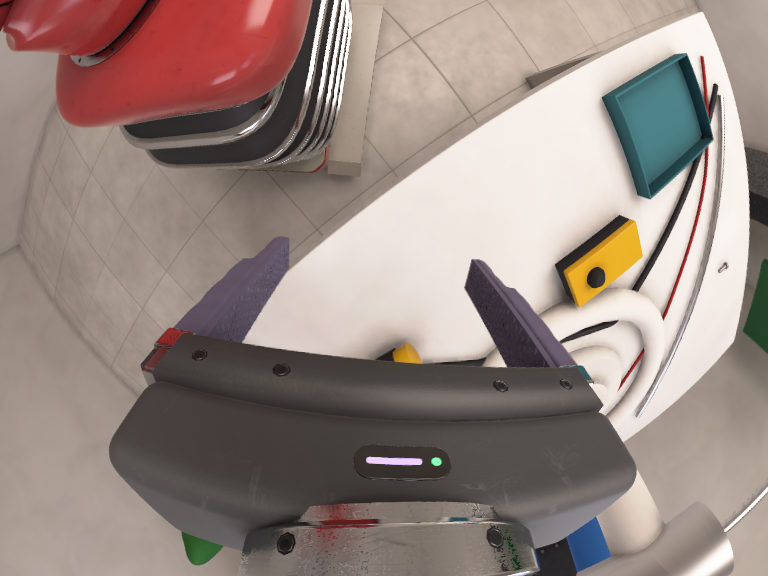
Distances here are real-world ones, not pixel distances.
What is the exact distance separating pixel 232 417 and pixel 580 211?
1.335ft

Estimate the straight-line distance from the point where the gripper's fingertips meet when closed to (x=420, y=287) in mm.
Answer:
163

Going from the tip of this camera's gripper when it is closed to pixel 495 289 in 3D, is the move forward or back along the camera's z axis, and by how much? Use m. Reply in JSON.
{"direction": "back", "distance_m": 0.044}

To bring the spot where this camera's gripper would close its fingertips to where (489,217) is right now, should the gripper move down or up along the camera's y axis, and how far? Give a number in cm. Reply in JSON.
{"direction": "up", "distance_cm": 6.4}

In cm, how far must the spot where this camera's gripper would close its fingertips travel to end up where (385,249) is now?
13.4

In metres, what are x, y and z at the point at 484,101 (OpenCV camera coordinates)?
(0.353, -0.656, 0.865)

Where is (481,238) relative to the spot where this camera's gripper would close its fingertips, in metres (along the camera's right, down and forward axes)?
(0.117, -0.041, 0.127)

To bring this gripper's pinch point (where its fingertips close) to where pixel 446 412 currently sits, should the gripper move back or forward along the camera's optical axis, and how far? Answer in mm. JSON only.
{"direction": "back", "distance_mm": 143}

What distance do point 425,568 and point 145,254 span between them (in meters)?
1.570

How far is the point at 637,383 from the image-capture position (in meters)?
0.458

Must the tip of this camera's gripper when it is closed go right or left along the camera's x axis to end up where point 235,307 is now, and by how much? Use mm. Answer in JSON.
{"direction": "left", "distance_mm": 60}

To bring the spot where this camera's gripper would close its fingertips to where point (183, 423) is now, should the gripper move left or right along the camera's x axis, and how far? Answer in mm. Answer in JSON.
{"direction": "left", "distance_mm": 39}

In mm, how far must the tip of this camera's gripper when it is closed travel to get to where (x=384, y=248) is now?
134

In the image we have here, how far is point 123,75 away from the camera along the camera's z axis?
5.88 inches

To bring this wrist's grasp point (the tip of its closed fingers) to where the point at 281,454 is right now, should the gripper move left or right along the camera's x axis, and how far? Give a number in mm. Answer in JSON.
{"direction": "left", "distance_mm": 17}

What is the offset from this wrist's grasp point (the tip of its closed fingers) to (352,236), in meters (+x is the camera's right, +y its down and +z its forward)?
(-0.033, -0.040, 0.124)

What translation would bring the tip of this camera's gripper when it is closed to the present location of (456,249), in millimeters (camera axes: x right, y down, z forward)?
(88, -28, 133)

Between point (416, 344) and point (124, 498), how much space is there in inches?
84.64

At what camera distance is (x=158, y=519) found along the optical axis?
1100 mm

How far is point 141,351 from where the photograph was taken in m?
1.362
